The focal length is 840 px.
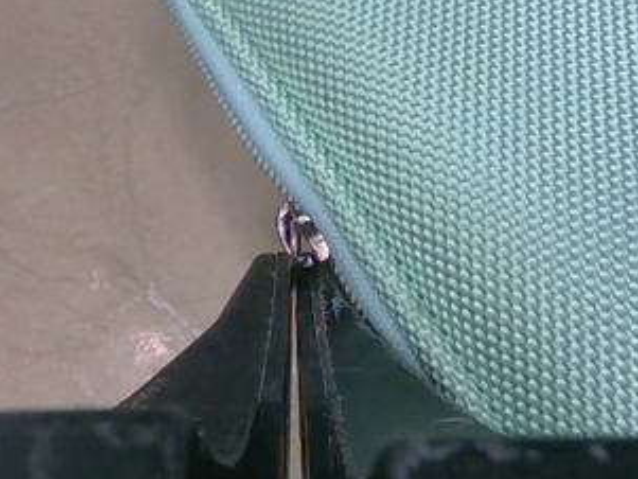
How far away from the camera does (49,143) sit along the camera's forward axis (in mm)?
238

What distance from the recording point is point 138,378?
212mm

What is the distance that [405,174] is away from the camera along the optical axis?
0.400ft

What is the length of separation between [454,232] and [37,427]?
9.1 centimetres

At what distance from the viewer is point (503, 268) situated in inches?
4.65

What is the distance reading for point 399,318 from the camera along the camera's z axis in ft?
0.380

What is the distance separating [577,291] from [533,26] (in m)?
0.043

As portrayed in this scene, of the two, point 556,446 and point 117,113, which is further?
point 117,113

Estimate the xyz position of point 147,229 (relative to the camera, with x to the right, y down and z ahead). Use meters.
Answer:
(-0.046, -0.003, 0.224)

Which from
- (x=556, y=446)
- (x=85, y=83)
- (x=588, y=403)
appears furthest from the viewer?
(x=85, y=83)

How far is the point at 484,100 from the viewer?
0.126 metres

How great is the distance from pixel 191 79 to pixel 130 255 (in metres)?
0.053

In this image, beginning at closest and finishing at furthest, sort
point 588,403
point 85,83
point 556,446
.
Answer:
point 556,446 → point 588,403 → point 85,83

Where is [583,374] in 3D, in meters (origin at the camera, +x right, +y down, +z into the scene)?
(0.036, 0.018, 0.115)

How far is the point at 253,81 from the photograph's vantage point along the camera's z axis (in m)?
0.126

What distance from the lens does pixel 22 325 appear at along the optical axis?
0.223 metres

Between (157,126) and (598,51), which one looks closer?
(598,51)

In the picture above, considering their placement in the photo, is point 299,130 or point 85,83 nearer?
point 299,130

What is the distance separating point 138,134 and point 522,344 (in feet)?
0.486

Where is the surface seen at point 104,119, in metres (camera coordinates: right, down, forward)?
(-0.062, -0.035, 0.237)

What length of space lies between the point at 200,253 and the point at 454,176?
4.36 inches

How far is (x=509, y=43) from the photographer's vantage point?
0.129 m
